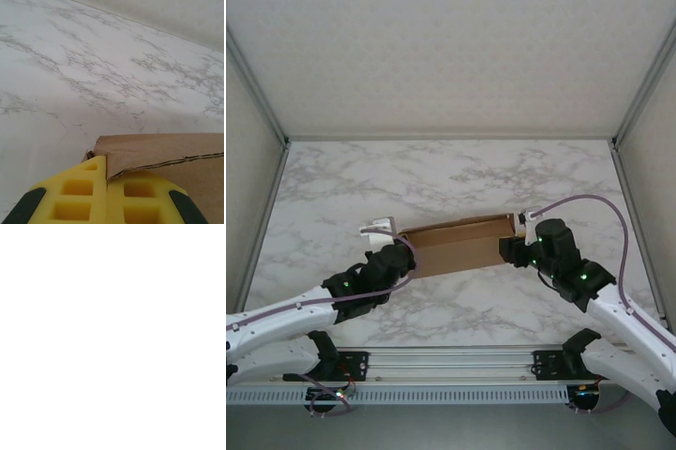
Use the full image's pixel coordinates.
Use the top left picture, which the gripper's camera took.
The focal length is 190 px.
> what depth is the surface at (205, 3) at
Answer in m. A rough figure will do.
I'd estimate 0.53 m.
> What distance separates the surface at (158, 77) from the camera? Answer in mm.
It's roughly 431 mm from the lens.
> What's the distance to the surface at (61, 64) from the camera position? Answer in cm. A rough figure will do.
It's about 35 cm away.
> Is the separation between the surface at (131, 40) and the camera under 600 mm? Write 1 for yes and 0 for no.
1
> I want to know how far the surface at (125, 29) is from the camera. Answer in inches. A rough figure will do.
Its depth is about 19 in.
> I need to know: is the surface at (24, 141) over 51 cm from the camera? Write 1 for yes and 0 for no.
0
